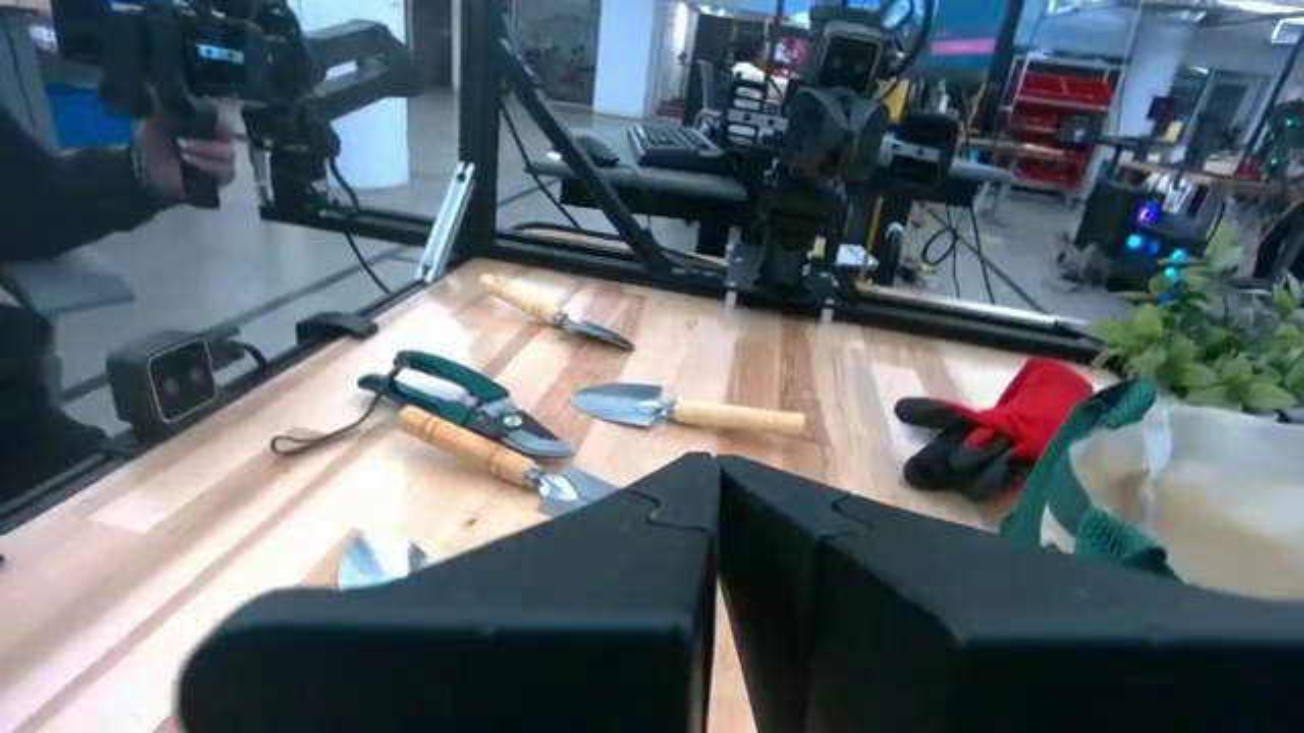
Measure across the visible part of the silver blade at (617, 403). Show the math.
True size ~ 6.8 cm
Edges: (573, 400), (665, 407)
Size in pixels = sqrt((665 - 573)**2 + (407 - 400)**2) = 92 px
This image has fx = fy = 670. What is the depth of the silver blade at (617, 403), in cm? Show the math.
Depth = focal length * true size / size in pixels = 670 * 6.8 / 92 = 49.5 cm
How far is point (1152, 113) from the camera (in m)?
4.519
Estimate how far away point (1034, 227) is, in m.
5.066
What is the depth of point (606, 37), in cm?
473.4
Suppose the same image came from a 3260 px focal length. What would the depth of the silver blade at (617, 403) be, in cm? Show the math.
Depth = focal length * true size / size in pixels = 3260 * 6.8 / 92 = 241.0 cm
